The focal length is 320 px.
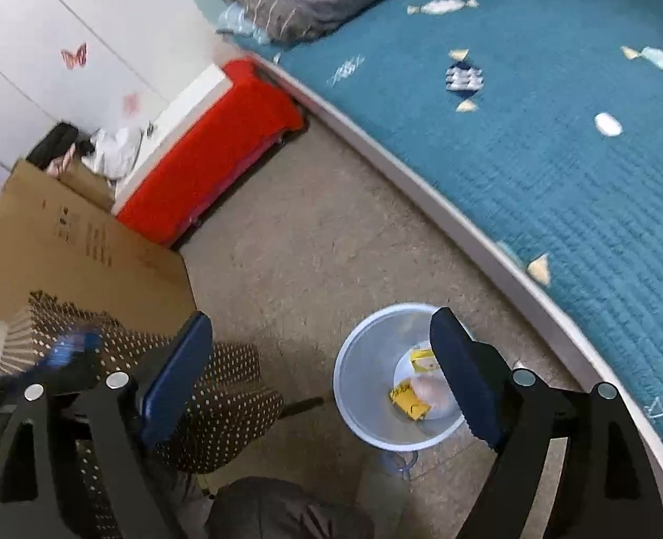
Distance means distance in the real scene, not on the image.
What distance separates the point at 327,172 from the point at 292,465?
0.949 m

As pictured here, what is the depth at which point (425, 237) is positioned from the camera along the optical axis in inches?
33.12

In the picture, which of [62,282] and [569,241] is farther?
[62,282]

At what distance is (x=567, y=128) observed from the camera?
1.042 ft

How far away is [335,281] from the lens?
934 millimetres

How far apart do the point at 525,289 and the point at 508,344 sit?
393mm

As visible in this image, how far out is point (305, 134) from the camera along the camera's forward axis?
4.009 ft

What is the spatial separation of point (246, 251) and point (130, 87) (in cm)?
88.4

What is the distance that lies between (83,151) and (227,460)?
125.3cm

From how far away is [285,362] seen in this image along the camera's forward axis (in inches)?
36.11

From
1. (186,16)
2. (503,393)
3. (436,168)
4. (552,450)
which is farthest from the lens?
(186,16)

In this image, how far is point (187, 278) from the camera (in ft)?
4.069

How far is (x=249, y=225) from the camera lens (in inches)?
46.70

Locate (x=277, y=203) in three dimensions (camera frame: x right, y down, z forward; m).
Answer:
(-0.196, -0.241, 1.155)

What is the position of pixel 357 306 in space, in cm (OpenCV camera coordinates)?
(6.9, 10.1, 87.2)

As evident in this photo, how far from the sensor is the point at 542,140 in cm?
33.4

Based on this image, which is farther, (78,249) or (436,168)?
(78,249)

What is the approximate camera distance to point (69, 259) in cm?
71.8

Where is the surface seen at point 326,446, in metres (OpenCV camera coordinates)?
(-0.010, 0.472, 0.769)

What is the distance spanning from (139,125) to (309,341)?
1175 millimetres

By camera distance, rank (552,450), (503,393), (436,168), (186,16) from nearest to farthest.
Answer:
(503,393) → (436,168) → (552,450) → (186,16)

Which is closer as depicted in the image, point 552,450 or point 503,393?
point 503,393

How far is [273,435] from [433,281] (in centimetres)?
62.2
